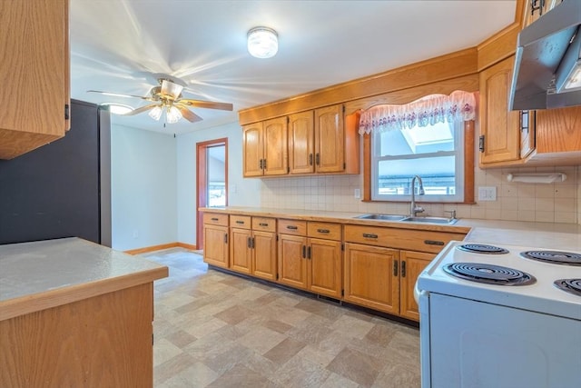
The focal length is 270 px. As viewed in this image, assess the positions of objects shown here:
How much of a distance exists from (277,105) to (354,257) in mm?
2113

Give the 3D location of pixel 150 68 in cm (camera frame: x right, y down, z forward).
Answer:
(-128, -115, 245)

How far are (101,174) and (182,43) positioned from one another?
118cm

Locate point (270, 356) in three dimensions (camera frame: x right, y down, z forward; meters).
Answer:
(-0.14, 1.14, 1.88)

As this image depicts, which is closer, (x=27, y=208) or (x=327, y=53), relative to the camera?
(x=27, y=208)

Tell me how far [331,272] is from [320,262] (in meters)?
0.15

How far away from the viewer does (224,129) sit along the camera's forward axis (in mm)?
4598

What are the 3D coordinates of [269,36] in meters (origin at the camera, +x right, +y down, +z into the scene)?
(-0.15, -1.12, 1.90)

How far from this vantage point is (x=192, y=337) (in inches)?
83.0

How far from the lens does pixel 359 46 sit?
2143mm

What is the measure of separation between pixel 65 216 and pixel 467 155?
3040 mm

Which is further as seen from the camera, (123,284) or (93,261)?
(93,261)

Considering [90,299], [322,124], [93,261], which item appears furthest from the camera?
[322,124]

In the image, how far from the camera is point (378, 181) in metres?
3.00

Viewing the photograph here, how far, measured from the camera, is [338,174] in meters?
3.05

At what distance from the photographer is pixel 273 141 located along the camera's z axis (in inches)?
138

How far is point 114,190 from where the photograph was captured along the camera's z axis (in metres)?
4.42

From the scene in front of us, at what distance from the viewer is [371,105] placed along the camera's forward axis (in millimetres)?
2693

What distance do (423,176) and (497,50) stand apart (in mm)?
1184

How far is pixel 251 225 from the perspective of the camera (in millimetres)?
3316

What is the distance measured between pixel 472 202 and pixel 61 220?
3044mm

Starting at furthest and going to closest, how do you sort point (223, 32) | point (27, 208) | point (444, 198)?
point (444, 198)
point (223, 32)
point (27, 208)

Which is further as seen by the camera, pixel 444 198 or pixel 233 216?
pixel 233 216
